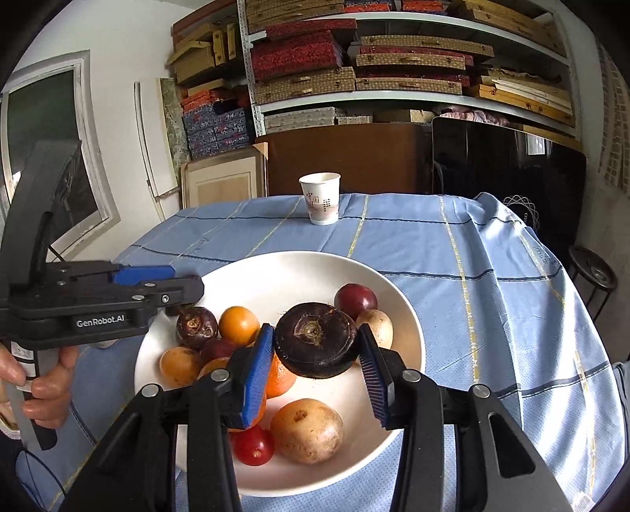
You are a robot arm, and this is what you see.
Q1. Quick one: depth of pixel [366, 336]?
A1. About 11.0 cm.

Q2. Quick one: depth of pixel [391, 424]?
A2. About 6.5 cm.

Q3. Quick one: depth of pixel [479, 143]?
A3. About 79.8 cm.

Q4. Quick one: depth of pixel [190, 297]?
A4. About 15.6 cm.

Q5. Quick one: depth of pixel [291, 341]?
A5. About 11.1 cm.

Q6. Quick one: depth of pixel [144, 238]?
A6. About 51.0 cm.

